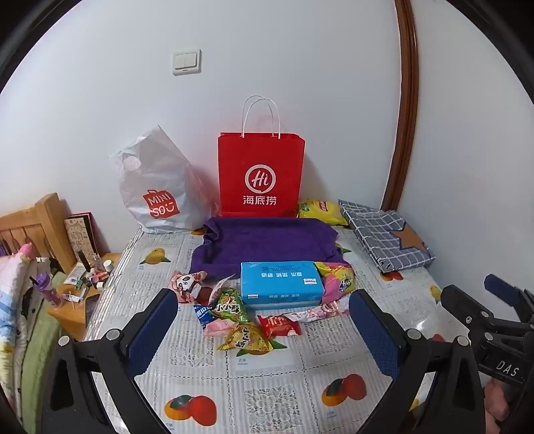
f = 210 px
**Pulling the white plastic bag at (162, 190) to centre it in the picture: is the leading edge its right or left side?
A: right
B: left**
A

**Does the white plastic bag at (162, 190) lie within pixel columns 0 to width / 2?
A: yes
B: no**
A

